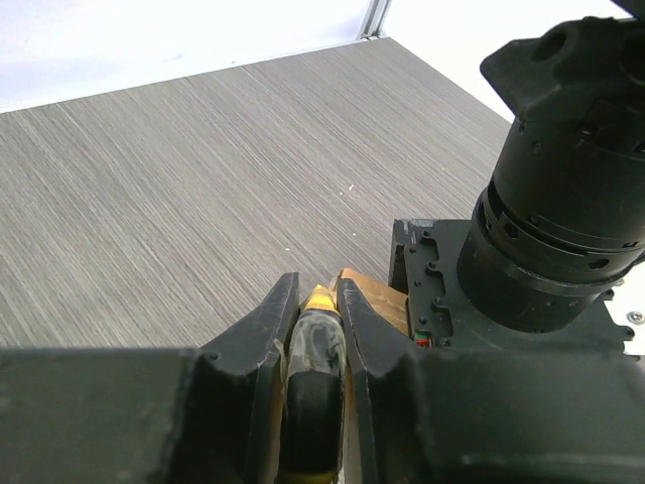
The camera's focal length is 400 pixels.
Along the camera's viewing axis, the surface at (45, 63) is 43.4 cm out.
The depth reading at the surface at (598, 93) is 9.8 cm.
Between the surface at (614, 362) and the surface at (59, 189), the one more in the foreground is the surface at (614, 362).
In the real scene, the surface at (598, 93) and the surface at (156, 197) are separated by 34.0 cm, point to point.
